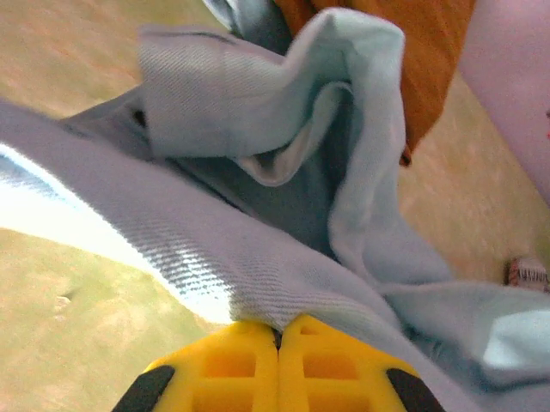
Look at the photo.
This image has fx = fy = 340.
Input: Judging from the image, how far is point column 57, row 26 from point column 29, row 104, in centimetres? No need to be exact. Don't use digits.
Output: Six centimetres.
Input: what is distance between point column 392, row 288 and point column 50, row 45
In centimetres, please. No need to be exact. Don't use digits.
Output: Thirty-two centimetres.
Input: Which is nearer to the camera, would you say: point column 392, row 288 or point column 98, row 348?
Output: Point column 98, row 348.
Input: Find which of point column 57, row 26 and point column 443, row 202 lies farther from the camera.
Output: Point column 443, row 202.
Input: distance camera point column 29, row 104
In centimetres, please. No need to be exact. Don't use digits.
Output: Twenty-one centimetres.
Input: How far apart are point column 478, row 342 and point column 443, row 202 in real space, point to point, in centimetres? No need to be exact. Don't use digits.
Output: Eighteen centimetres.
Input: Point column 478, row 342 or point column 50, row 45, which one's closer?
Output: Point column 50, row 45.
